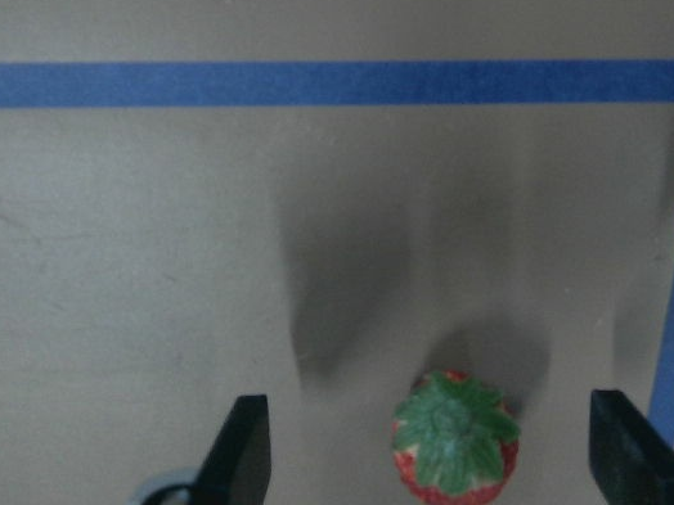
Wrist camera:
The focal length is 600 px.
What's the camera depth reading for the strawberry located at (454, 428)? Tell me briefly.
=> I'd say 145 millimeters.
